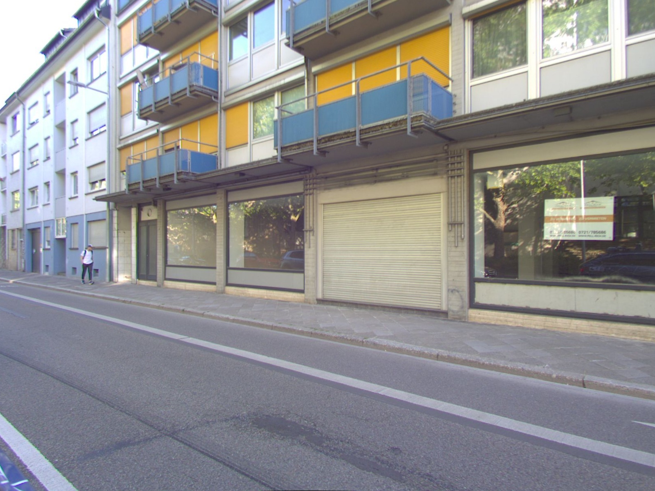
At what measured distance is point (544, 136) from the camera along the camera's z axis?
294 inches

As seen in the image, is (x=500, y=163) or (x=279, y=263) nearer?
(x=500, y=163)

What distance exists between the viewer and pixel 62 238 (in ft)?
76.6

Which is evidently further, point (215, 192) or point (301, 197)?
point (215, 192)

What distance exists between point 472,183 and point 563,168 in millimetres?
1646

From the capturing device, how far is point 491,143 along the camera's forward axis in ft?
26.2

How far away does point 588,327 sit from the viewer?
7.00m

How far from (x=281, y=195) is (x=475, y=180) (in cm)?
547

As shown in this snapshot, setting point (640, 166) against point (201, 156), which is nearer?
point (640, 166)

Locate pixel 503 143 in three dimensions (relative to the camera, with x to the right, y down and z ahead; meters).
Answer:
(3.32, -1.88, 7.85)

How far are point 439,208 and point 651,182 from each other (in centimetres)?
534

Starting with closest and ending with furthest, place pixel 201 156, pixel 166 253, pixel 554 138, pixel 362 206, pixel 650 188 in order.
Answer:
pixel 554 138
pixel 362 206
pixel 650 188
pixel 201 156
pixel 166 253

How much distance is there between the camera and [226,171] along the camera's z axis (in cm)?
1149

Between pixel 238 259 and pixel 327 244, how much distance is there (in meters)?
4.28

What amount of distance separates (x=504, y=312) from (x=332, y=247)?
4332mm

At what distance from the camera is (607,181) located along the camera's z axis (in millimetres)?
11886

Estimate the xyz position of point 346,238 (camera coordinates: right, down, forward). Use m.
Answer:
(0.47, -0.18, 10.23)

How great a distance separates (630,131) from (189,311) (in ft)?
32.0

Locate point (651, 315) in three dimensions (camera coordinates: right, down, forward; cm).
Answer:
(498, 105, 650)

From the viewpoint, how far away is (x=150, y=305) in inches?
461

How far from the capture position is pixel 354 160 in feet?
32.7

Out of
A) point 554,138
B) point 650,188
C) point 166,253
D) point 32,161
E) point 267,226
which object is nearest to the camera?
point 554,138

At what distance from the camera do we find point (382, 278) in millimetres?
9552
